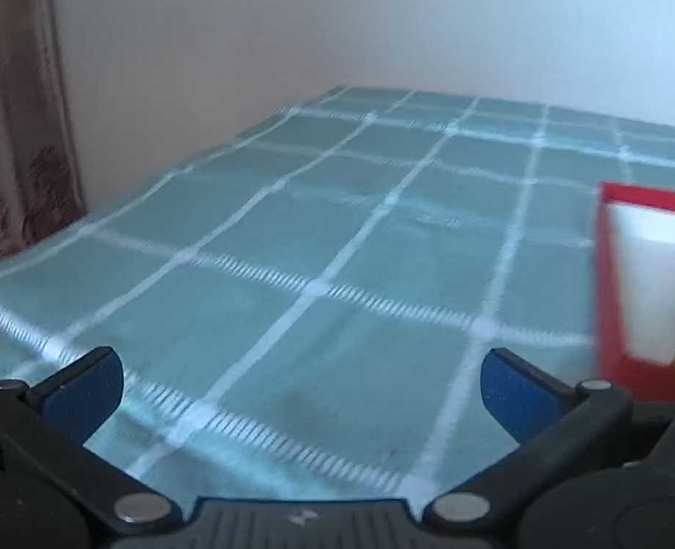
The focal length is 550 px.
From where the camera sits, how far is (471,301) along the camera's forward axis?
0.279 metres

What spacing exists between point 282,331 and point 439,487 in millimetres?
112

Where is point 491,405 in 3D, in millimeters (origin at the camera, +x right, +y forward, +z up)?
(41, 136, -35)

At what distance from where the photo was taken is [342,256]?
0.320 meters

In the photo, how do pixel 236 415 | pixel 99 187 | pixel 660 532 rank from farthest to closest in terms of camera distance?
pixel 99 187 → pixel 236 415 → pixel 660 532

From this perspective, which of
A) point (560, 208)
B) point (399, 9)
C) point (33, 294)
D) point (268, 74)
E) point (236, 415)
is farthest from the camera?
point (268, 74)

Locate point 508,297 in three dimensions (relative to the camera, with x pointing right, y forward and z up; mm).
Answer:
(91, 281, -13)

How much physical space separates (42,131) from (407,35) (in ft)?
2.328

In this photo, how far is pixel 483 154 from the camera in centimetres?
47.5

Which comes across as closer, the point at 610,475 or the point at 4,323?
the point at 610,475

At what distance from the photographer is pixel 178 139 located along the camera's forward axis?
946 millimetres

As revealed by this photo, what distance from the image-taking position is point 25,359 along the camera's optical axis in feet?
0.755

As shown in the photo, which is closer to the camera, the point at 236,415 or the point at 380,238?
the point at 236,415

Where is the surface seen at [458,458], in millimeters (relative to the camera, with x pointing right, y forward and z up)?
(45, 191, -69)

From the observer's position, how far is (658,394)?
0.586ft

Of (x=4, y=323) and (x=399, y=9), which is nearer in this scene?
(x=4, y=323)

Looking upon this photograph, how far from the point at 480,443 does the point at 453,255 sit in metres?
0.145

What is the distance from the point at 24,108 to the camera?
0.871m

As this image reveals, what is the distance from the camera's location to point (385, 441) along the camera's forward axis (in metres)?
0.199

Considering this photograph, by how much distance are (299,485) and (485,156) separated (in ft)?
1.214

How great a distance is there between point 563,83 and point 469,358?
0.736 metres

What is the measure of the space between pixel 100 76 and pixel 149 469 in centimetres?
92.0

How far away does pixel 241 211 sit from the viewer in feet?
1.224
